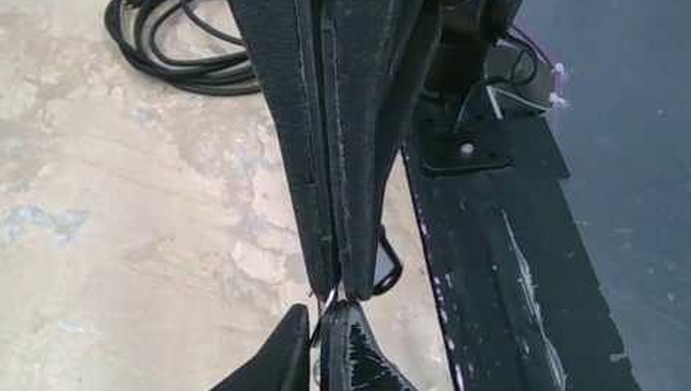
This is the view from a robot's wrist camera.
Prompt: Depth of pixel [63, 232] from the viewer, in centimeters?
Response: 44.1cm

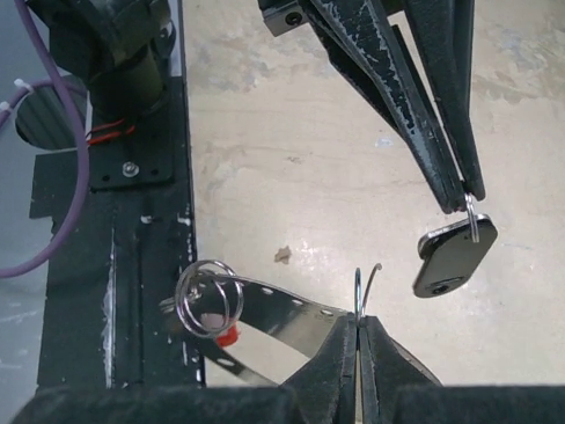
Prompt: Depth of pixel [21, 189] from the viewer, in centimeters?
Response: 46.7cm

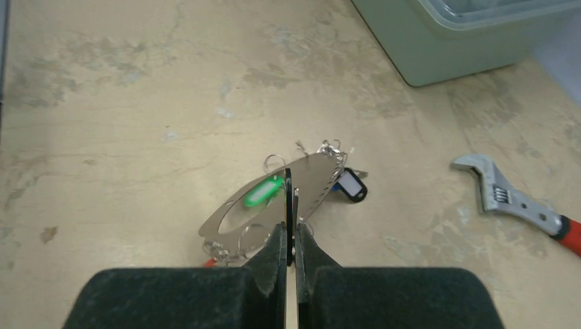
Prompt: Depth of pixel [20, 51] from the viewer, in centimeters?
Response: 39.0cm

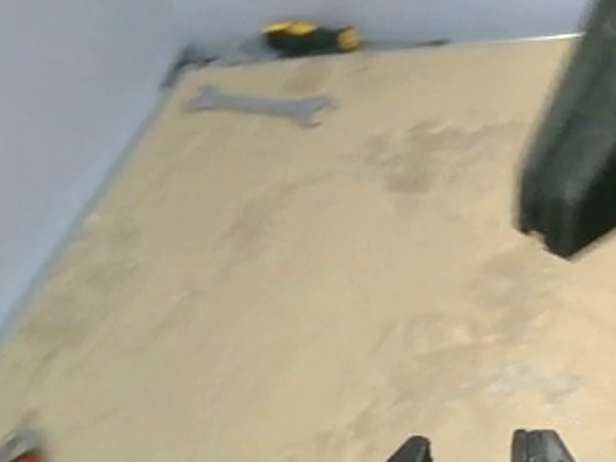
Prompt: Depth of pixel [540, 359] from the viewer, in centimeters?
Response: 51.2cm

